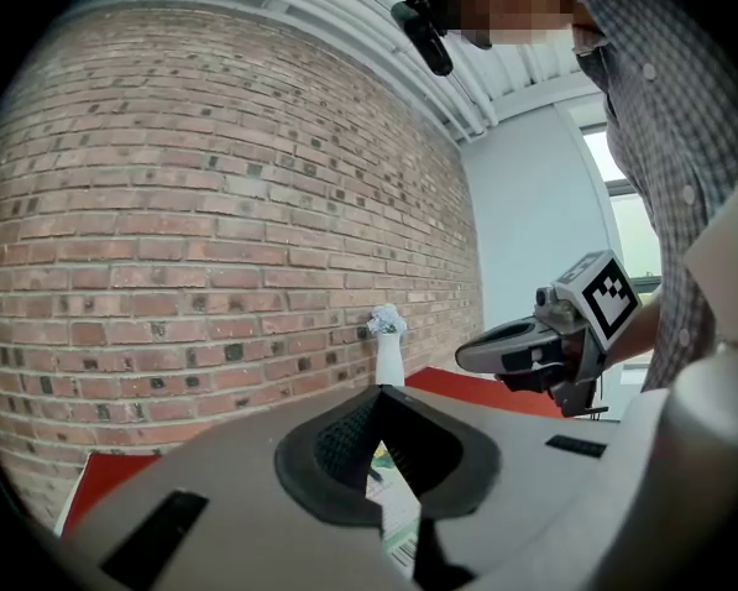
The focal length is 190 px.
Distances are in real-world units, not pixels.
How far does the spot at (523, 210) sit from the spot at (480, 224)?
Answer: approx 39.1 cm
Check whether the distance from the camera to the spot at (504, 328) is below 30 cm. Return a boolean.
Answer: True
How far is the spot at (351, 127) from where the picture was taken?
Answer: The spot at (351, 127) sits about 62.1 cm away.
